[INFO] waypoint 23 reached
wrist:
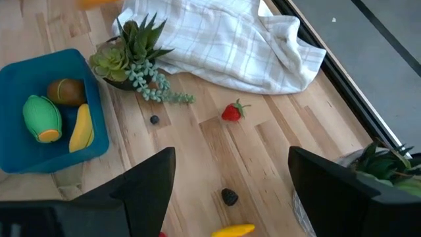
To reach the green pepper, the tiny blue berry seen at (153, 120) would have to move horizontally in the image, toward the left.
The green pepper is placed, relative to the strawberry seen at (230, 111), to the left in this shot.
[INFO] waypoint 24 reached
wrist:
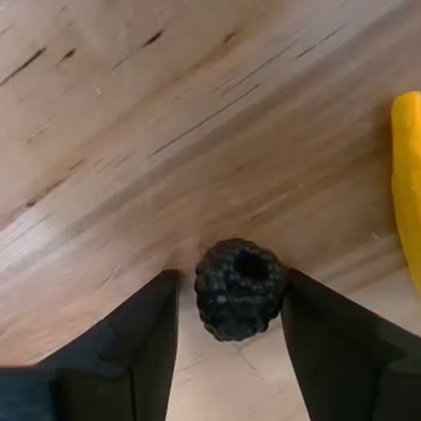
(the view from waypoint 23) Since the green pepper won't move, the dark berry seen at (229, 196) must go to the left in the image to meet it.
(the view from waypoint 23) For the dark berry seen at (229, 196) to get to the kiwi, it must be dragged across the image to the left.
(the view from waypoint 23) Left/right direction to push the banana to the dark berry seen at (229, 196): right.
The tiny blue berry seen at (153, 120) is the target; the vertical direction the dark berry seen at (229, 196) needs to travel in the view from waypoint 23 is up.
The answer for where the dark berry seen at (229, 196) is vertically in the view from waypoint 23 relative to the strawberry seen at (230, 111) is down.
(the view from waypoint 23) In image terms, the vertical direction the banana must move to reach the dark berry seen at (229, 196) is down.
